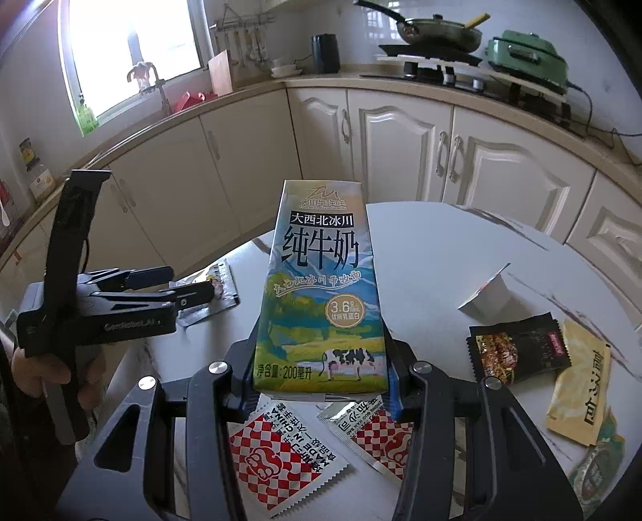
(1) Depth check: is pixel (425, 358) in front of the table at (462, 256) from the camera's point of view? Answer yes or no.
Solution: Yes.
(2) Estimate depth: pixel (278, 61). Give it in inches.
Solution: 45.5
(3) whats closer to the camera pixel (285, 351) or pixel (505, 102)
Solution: pixel (285, 351)
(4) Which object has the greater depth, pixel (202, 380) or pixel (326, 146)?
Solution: pixel (326, 146)
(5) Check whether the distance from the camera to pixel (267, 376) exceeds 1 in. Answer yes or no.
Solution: Yes.
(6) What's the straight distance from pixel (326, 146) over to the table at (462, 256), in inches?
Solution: 37.7
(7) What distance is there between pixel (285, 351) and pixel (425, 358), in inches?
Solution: 4.4
